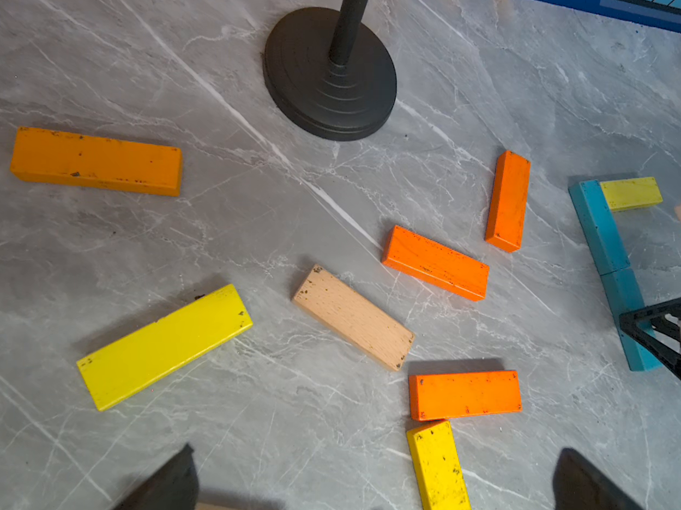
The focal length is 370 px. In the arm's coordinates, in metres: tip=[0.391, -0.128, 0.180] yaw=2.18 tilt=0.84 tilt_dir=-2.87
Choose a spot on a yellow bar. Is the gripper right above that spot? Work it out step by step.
Yellow bar: at (145, 356)
Going straight down, the gripper lands at: (294, 421)
Offset right in the picture: about -0.089 m
Offset up in the picture: about 0.037 m
Picture right, in the arm's axes = (cos(yaw), sin(yaw)) = (cos(2.18), sin(2.18)) = (-0.572, 0.820)
Picture up, in the arm's axes = (-sin(yaw), cos(yaw)) = (-0.820, -0.572)
Move = offset right * picture right + offset up * picture up = -0.089 * (-0.572, 0.820) + 0.037 * (-0.820, -0.572) = (0.021, -0.094) m
Target = tip + move = (0.391, -0.128) + (0.021, -0.094) = (0.412, -0.222) m
Length of the move = sqrt(0.021^2 + (-0.094)^2) = 0.096 m
Lined up (within 0.02 m)? 0.096 >= 0.02, so no
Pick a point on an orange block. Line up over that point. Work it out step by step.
Orange block: at (450, 394)
Going straight down, the gripper lands at: (294, 421)
Offset right in the picture: about 0.110 m
Offset up in the picture: about 0.015 m
Picture right, in the arm's axes = (cos(yaw), sin(yaw)) = (cos(2.18), sin(2.18)) = (-0.572, 0.820)
Picture up, in the arm's axes = (-sin(yaw), cos(yaw)) = (-0.820, -0.572)
Move = offset right * picture right + offset up * picture up = 0.110 * (-0.572, 0.820) + 0.015 * (-0.820, -0.572) = (-0.075, 0.082) m
Target = tip + move = (0.391, -0.128) + (-0.075, 0.082) = (0.316, -0.046) m
Length of the move = sqrt((-0.075)^2 + 0.082^2) = 0.111 m
Already lined up (within 0.02 m)? 0.111 >= 0.02, so no
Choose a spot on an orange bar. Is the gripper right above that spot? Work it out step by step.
Orange bar: at (417, 256)
Going straight down, the gripper lands at: (294, 421)
Offset right in the picture: about 0.085 m
Offset up in the picture: about 0.111 m
Picture right, in the arm's axes = (cos(yaw), sin(yaw)) = (cos(2.18), sin(2.18)) = (-0.572, 0.820)
Picture up, in the arm's axes = (-sin(yaw), cos(yaw)) = (-0.820, -0.572)
Move = offset right * picture right + offset up * picture up = 0.085 * (-0.572, 0.820) + 0.111 * (-0.820, -0.572) = (-0.140, 0.006) m
Target = tip + move = (0.391, -0.128) + (-0.140, 0.006) = (0.251, -0.122) m
Length of the move = sqrt((-0.140)^2 + 0.006^2) = 0.140 m
Lined up (within 0.02 m)? 0.140 >= 0.02, so no
